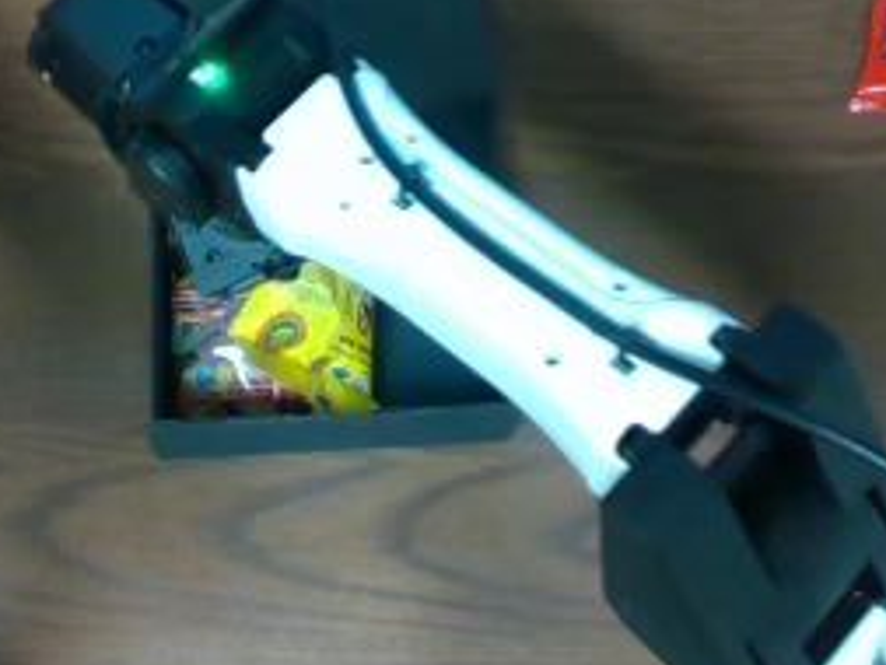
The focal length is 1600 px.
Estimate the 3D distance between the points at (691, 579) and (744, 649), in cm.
4.6
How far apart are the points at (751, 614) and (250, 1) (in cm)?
27.8
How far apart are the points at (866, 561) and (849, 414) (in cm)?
6.5
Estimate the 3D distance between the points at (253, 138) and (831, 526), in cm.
23.5
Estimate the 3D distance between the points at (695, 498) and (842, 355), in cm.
6.6
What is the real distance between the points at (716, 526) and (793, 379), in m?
0.05
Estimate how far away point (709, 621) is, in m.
0.49
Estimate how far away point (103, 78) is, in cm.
65.1
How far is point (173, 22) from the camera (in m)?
0.64
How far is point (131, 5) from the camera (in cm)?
64.3
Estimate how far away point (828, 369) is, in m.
0.49
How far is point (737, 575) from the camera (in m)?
0.49
